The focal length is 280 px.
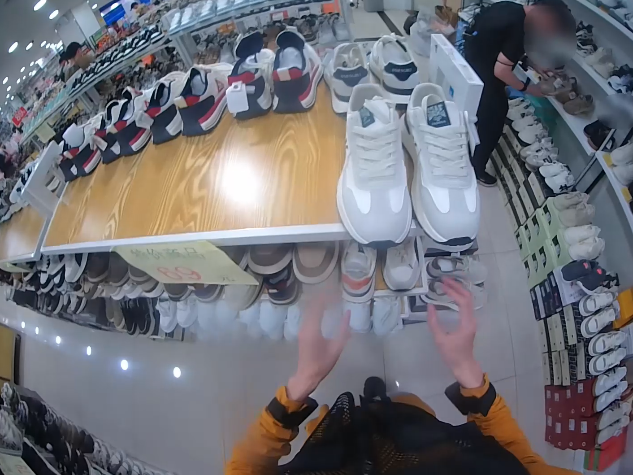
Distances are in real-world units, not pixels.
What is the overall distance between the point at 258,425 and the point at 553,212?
1.62m

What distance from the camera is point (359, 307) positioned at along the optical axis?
0.99m

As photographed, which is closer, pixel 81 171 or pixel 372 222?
pixel 372 222

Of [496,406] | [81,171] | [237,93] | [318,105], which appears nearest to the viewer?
[496,406]

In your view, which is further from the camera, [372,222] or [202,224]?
[202,224]

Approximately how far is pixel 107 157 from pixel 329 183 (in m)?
0.65

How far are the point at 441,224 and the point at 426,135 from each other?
0.409ft

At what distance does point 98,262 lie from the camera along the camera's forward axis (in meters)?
0.71

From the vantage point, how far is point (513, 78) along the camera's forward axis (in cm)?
97.1

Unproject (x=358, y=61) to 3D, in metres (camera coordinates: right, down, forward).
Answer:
(0.081, -0.351, 0.465)

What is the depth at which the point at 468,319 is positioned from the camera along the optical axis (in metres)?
0.35

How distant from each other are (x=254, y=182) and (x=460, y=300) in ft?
1.27

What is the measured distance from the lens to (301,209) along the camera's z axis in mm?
430

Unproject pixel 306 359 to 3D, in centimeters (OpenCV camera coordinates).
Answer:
(-1.6, 19.3, 40.8)

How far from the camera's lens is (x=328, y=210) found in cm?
42.5

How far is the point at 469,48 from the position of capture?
1.04m

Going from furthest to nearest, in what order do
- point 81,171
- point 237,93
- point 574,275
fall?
point 574,275 > point 81,171 > point 237,93

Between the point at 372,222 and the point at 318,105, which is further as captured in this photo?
the point at 318,105

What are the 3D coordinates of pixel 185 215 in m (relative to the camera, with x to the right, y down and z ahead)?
(-0.239, -0.040, 0.461)

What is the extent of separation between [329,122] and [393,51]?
21.8 cm

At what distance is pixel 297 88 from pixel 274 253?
0.35 metres

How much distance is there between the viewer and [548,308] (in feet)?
3.58

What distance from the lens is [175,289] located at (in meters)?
0.74
